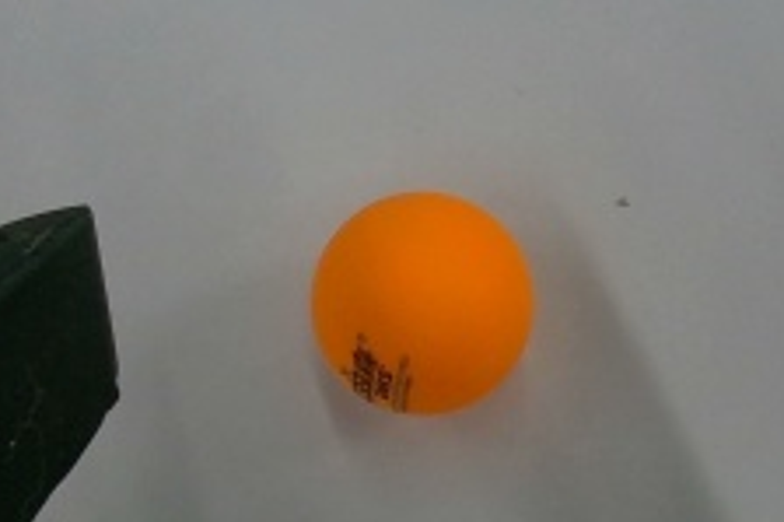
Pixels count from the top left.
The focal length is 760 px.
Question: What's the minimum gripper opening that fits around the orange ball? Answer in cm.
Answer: Approximately 4 cm.

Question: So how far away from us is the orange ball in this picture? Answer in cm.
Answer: Approximately 12 cm.

